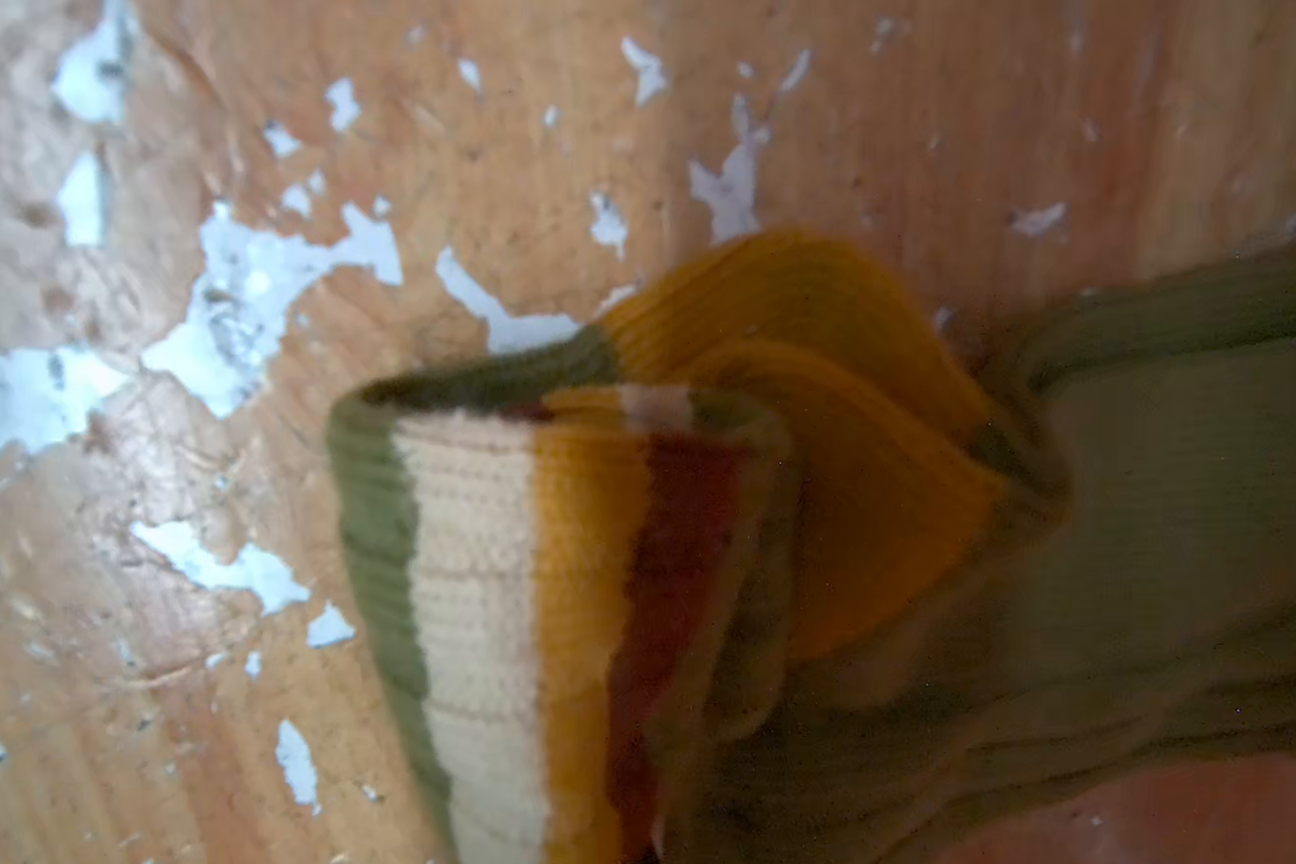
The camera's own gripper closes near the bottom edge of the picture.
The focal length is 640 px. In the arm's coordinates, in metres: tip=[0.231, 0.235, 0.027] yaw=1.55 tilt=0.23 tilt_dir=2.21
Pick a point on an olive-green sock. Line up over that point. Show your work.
Olive-green sock: at (1154, 541)
Going straight down, the gripper lands at: (539, 775)
Gap right in the image ≈ 0.103 m
Gap up in the image ≈ 0.034 m
Image right, in the arm's axes = (cos(yaw), sin(yaw)) = (cos(1.55), sin(1.55)) = (0.021, 1.000)
Image up, in the arm's axes = (-sin(yaw), cos(yaw)) = (-1.000, 0.021)
Move = gap right × image right + gap up × image up = 0.103 × (0.021, 1.000) + 0.034 × (-1.000, 0.021) = (-0.032, 0.104) m
New position = tip + move = (0.231, 0.235) + (-0.032, 0.104) = (0.199, 0.339) m
Length of the move = √((-0.032)² + 0.104²) = 0.109 m
Lined up already (within 0.02 m)? 0.109 ≥ 0.02, so no
